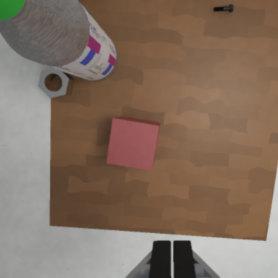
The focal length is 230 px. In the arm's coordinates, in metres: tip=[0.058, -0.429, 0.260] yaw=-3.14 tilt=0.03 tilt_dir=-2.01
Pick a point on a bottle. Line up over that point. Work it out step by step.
Bottle: at (56, 35)
Where the gripper would land: (169, 165)
Offset right in the picture ≈ -0.071 m
Offset up in the picture ≈ 0.120 m
Picture right, in the arm's axes = (cos(yaw), sin(yaw)) = (cos(-3.14), sin(-3.14)) = (-1.000, -0.002)
Picture up, in the arm's axes = (-sin(yaw), cos(yaw)) = (0.002, -1.000)
Move = offset right × picture right + offset up × picture up = -0.071 × (-1.000, -0.002) + 0.120 × (0.002, -1.000) = (0.071, -0.120) m
Goal = tip + move = (0.058, -0.429) + (0.071, -0.120) = (0.129, -0.549) m
Length of the move = √(0.071² + (-0.120)²) = 0.139 m
Lined up before moving (within 0.02 m)? 0.139 ≥ 0.02, so no
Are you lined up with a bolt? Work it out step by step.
Bolt: at (224, 9)
Where the gripper would land: (169, 165)
Offset right in the picture ≈ 0.065 m
Offset up in the picture ≈ 0.186 m
Picture right, in the arm's axes = (cos(yaw), sin(yaw)) = (cos(-3.14), sin(-3.14)) = (-1.000, -0.002)
Picture up, in the arm's axes = (-sin(yaw), cos(yaw)) = (0.002, -1.000)
Move = offset right × picture right + offset up × picture up = 0.065 × (-1.000, -0.002) + 0.186 × (0.002, -1.000) = (-0.065, -0.186) m
Goal = tip + move = (0.058, -0.429) + (-0.065, -0.186) = (-0.007, -0.615) m
Length of the move = √((-0.065)² + (-0.186)²) = 0.197 m
Lined up (within 0.02 m)? 0.197 ≥ 0.02, so no
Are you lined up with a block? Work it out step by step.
Block: at (133, 142)
Where the gripper would land: (169, 165)
Offset right in the picture ≈ -0.038 m
Offset up in the picture ≈ 0.038 m
Picture right, in the arm's axes = (cos(yaw), sin(yaw)) = (cos(-3.14), sin(-3.14)) = (-1.000, -0.002)
Picture up, in the arm's axes = (-sin(yaw), cos(yaw)) = (0.002, -1.000)
Move = offset right × picture right + offset up × picture up = -0.038 × (-1.000, -0.002) + 0.038 × (0.002, -1.000) = (0.038, -0.038) m
Goal = tip + move = (0.058, -0.429) + (0.038, -0.038) = (0.096, -0.467) m
Length of the move = √(0.038² + (-0.038)²) = 0.054 m
Lined up (within 0.02 m)? 0.054 ≥ 0.02, so no
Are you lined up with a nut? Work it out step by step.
Nut: at (48, 83)
Where the gripper would land: (169, 165)
Offset right in the picture ≈ -0.142 m
Offset up in the picture ≈ 0.103 m
Picture right, in the arm's axes = (cos(yaw), sin(yaw)) = (cos(-3.14), sin(-3.14)) = (-1.000, -0.002)
Picture up, in the arm's axes = (-sin(yaw), cos(yaw)) = (0.002, -1.000)
Move = offset right × picture right + offset up × picture up = -0.142 × (-1.000, -0.002) + 0.103 × (0.002, -1.000) = (0.142, -0.103) m
Goal = tip + move = (0.058, -0.429) + (0.142, -0.103) = (0.200, -0.532) m
Length of the move = √(0.142² + (-0.103)²) = 0.175 m
Lined up (within 0.02 m)? 0.175 ≥ 0.02, so no
